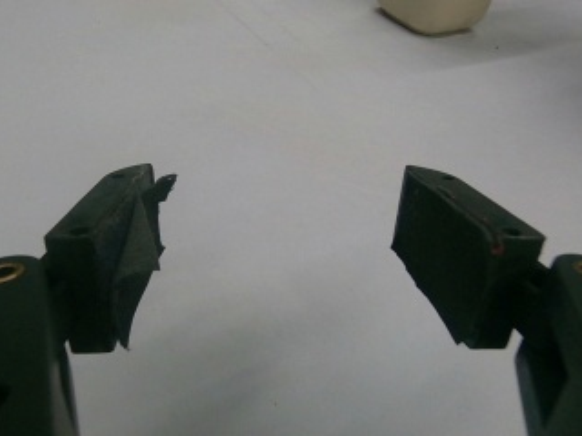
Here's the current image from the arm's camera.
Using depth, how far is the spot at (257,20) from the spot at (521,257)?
31.8 centimetres

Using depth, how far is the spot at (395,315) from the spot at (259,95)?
16.3 centimetres

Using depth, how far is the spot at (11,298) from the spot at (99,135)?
16.3 centimetres

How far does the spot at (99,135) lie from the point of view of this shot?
20.4 centimetres

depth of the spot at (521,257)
7.8 centimetres

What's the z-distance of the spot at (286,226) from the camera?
18.1 centimetres

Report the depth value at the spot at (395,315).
15.9 centimetres

